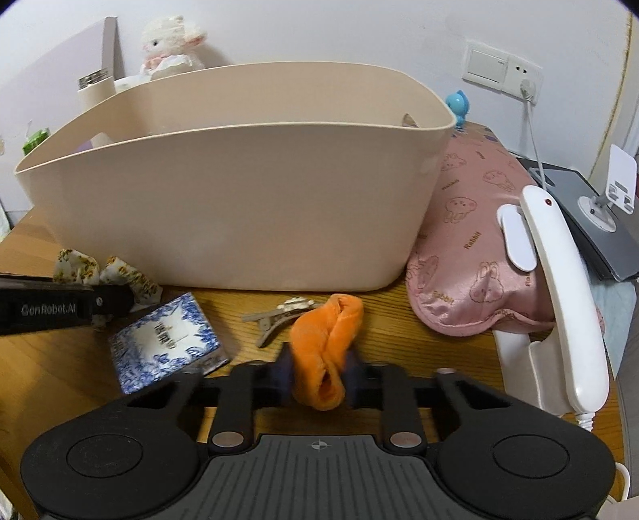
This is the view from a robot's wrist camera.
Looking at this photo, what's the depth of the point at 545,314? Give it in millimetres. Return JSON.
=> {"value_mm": 141}
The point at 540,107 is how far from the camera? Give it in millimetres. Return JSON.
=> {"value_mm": 443}
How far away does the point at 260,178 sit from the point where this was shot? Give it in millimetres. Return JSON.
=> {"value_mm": 123}
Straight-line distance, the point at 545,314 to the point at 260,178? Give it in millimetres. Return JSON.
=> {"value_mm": 174}
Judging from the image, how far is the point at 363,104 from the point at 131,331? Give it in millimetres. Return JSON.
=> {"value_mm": 273}
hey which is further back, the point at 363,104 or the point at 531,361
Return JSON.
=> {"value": "point at 363,104"}
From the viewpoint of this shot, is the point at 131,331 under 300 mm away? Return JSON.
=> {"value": true}
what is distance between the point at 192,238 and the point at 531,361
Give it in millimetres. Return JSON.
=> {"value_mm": 198}
